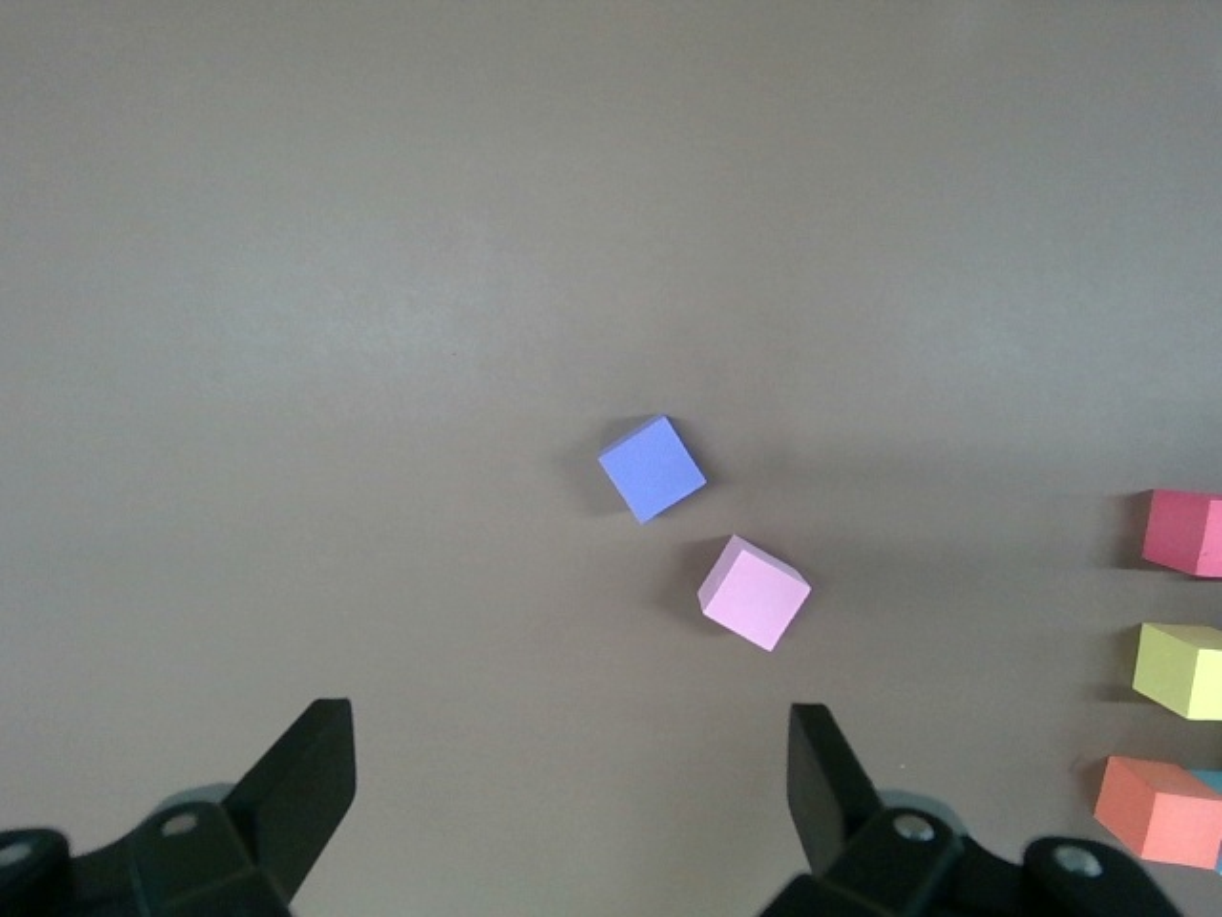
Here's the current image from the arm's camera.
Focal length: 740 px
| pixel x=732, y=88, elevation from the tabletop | 0 centimetres |
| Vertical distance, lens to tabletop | 62 centimetres |
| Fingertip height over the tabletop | 46 centimetres |
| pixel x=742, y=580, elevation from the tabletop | 6 centimetres |
